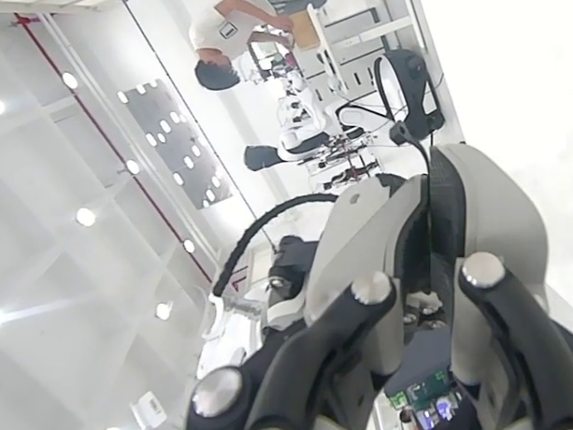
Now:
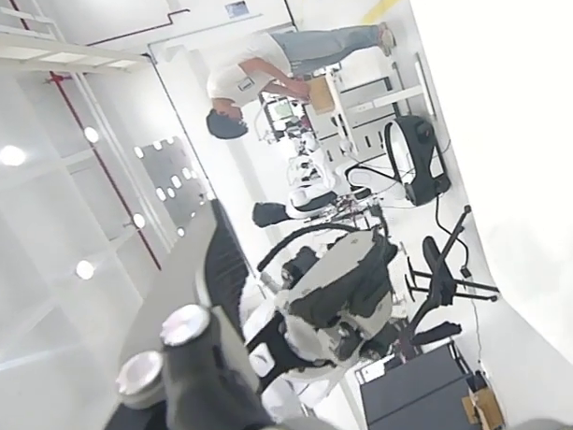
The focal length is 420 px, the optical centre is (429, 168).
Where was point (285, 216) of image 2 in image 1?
[278, 159]
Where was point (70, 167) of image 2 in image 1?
[53, 115]
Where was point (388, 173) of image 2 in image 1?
[380, 111]
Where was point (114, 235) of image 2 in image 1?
[109, 181]
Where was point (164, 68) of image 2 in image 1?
[136, 6]
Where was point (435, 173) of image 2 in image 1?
[428, 109]
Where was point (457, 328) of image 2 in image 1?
hidden
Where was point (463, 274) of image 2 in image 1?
hidden
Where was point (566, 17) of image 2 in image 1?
out of view
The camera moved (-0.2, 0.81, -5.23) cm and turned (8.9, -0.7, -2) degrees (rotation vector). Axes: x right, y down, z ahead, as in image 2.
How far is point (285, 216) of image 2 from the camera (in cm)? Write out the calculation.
In image 1: (278, 159)
Lens distortion: small
Corrected for the turn = (278, 159) rotated by (-8.9, 0.7, 2) degrees = (282, 219)
Disparity in x = 282 - 285 = -3 px, too small to triangulate
Depth ≈ 299.3 cm
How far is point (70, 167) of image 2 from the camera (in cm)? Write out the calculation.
In image 1: (53, 115)
Lens distortion: small
Corrected for the turn = (53, 115) rotated by (-8.9, 0.7, 2) degrees = (67, 168)
Disparity in x = 67 - 70 = -3 px, too small to triangulate
Depth ≈ 530.1 cm
